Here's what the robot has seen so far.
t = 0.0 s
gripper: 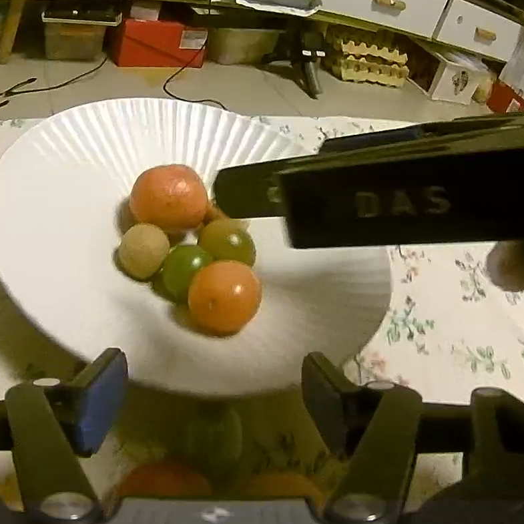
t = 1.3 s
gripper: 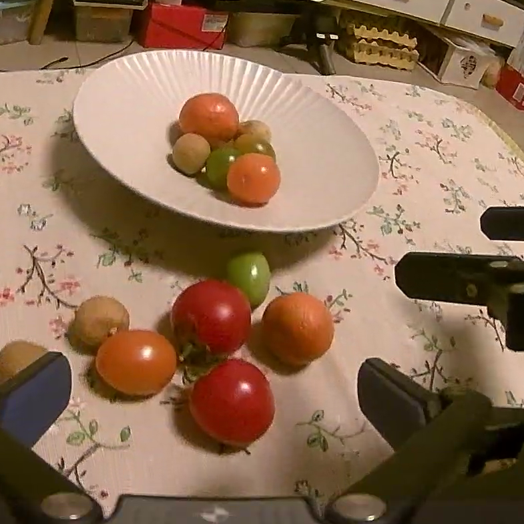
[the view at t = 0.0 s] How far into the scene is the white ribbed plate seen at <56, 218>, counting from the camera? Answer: 9.5in
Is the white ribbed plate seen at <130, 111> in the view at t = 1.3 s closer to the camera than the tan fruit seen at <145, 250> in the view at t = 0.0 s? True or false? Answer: false
